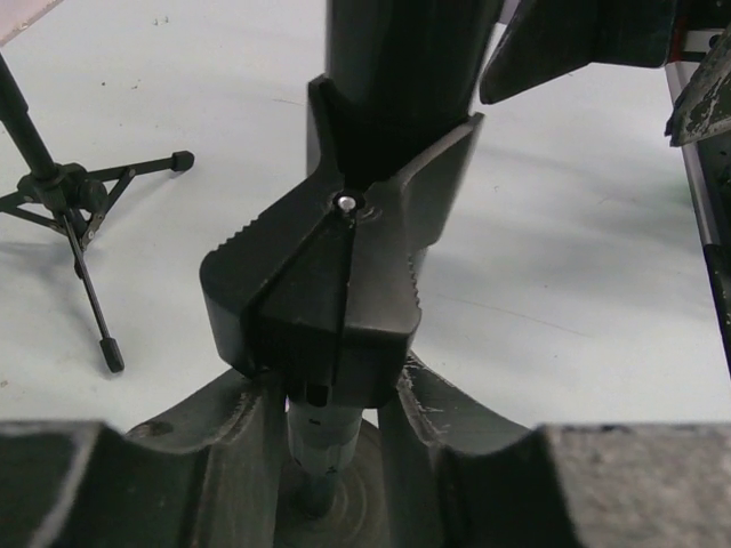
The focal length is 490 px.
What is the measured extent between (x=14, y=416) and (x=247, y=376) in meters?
0.265

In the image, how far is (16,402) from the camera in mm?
283

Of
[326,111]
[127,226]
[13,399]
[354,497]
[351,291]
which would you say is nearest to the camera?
[351,291]

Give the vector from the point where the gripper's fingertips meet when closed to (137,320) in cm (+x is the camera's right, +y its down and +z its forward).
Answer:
(-14.5, 1.2, 17.5)

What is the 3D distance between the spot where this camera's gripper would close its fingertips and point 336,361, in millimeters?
61

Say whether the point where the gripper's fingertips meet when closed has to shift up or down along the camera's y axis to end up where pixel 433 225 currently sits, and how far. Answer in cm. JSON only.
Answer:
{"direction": "up", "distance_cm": 3.2}

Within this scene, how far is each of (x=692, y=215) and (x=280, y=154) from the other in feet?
1.202

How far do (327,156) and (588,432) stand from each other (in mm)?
88

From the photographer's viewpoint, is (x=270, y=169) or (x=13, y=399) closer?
(x=13, y=399)

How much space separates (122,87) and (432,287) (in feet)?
1.202

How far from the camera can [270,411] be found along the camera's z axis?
9.0 cm

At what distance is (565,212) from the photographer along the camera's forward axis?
42.8 cm

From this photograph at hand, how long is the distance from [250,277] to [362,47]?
58 millimetres

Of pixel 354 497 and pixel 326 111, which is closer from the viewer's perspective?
pixel 326 111

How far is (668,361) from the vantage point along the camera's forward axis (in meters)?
0.350

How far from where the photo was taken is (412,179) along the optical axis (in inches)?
4.33

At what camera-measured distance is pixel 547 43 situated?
0.243m

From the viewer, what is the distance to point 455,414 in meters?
0.081

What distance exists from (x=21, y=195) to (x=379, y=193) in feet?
1.028

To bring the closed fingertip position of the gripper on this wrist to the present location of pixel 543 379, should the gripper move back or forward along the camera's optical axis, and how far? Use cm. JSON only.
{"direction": "forward", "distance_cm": 18.2}

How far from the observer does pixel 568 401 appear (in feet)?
1.062

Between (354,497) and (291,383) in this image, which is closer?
(291,383)

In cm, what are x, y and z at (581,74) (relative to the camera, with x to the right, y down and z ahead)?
(24.3, -22.4, 56.3)

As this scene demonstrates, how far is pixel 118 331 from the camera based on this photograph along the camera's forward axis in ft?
1.043

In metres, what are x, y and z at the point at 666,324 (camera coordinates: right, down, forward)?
(0.219, 0.037, 0.369)

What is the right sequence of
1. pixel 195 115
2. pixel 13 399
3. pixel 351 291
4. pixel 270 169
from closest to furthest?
pixel 351 291 < pixel 13 399 < pixel 270 169 < pixel 195 115

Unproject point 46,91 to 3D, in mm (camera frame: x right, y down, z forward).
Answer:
(-312, -178, 460)
